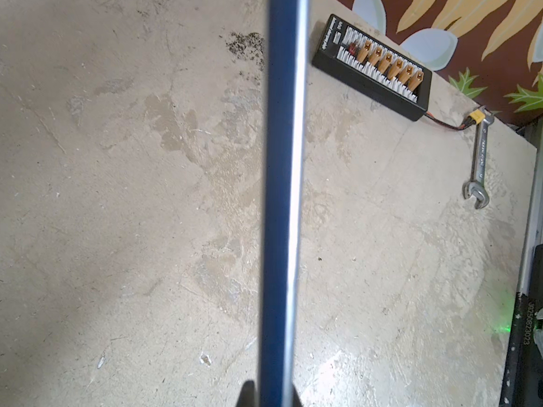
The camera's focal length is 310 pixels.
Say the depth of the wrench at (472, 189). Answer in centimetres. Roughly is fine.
36
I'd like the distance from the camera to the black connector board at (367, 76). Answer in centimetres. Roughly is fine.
35
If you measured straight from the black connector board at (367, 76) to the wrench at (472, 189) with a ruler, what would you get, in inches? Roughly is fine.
7
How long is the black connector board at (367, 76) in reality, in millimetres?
141
